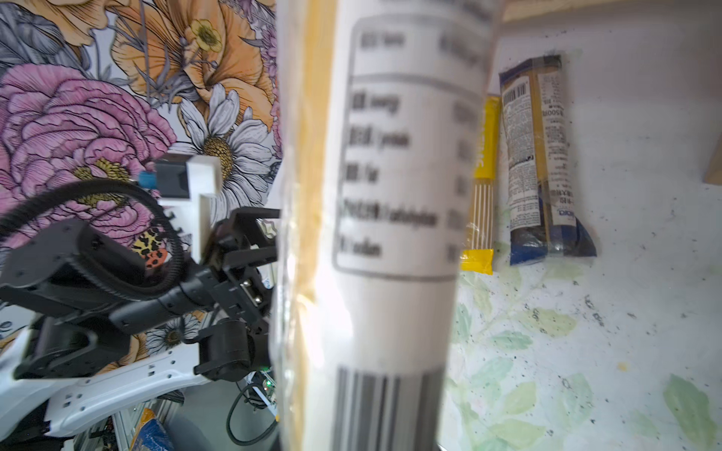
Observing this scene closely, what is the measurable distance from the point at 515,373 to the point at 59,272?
44.5 cm

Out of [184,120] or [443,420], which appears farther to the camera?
[184,120]

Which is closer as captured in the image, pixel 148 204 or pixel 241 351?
pixel 148 204

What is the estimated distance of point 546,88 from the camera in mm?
338

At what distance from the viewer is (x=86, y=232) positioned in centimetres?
19.9

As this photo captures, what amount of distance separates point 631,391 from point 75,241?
0.505 meters

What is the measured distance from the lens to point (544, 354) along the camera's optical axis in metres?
0.290

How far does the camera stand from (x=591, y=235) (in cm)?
29.6

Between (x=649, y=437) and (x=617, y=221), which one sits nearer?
(x=649, y=437)

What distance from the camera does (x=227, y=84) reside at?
63.0 centimetres

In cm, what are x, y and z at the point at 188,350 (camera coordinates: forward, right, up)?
(40.0, -26.3, -16.5)

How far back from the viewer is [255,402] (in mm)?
514

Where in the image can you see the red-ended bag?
(382, 196)

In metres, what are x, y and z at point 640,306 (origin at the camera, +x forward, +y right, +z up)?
(0.259, 0.294, -0.064)

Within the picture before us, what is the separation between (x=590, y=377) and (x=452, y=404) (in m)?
0.151

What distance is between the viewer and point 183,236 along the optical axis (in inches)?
9.71

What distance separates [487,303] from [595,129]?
249 millimetres

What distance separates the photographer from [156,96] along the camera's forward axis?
53.7 cm
